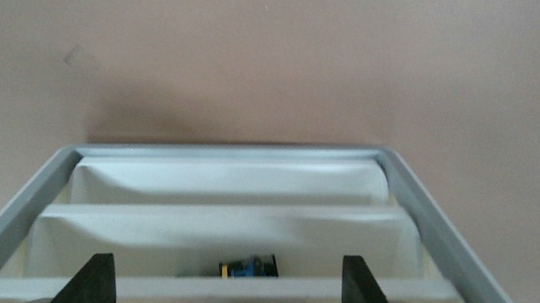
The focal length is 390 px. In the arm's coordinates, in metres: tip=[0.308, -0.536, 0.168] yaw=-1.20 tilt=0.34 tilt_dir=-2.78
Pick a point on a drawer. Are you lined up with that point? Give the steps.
Drawer: at (231, 187)
Where the gripper would land: (241, 119)
Gap right in the picture ≈ -0.010 m
Gap up in the picture ≈ -0.052 m
Picture right, in the arm's axes = (cos(yaw), sin(yaw)) = (cos(-1.20), sin(-1.20)) = (0.362, -0.932)
Picture up, in the arm's axes = (-sin(yaw), cos(yaw)) = (0.932, 0.362)
Move = gap right × picture right + gap up × picture up = -0.010 × (0.362, -0.932) + (-0.052) × (0.932, 0.362) = (-0.052, -0.010) m
Target = tip + move = (0.308, -0.536) + (-0.052, -0.010) = (0.256, -0.546) m
Distance to move = √((-0.052)² + (-0.010)²) = 0.053 m
Lined up (within 0.02 m)? 0.053 ≥ 0.02, so no
